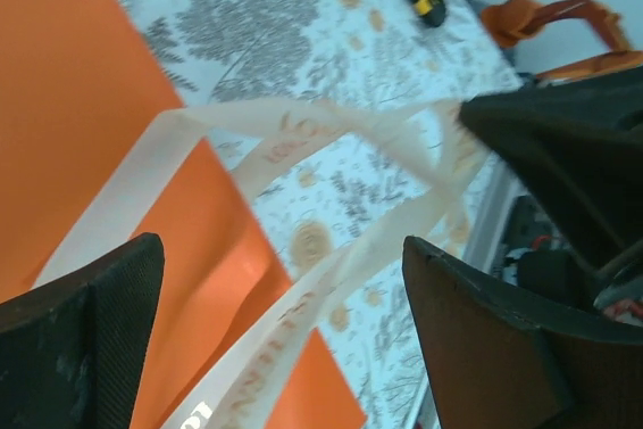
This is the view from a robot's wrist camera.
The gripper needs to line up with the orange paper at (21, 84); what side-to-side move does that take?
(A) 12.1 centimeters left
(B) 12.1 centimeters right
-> (A) 12.1 centimeters left
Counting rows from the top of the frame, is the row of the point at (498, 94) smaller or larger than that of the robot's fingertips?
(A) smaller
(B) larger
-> (A) smaller
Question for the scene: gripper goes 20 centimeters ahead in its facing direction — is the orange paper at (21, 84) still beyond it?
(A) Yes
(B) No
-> (B) No
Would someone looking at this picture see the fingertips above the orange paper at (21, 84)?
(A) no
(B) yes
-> (A) no
